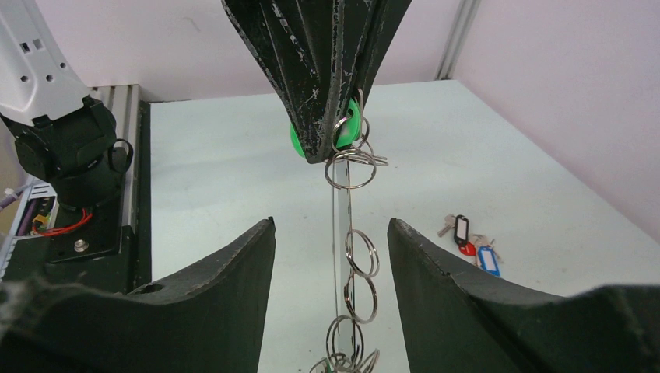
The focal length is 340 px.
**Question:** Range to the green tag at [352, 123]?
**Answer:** Around 0.136 metres.

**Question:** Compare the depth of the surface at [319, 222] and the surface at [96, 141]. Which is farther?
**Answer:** The surface at [319, 222] lies farther out.

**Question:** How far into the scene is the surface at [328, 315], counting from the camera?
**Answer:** About 0.369 metres.

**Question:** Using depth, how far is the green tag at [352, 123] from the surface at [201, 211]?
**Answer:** Roughly 0.371 metres in a straight line.

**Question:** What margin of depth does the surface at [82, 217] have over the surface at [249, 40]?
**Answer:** Just about 0.274 metres.

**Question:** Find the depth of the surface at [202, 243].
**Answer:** Its depth is about 0.416 metres.

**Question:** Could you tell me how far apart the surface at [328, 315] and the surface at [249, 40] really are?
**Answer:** Close to 0.311 metres.

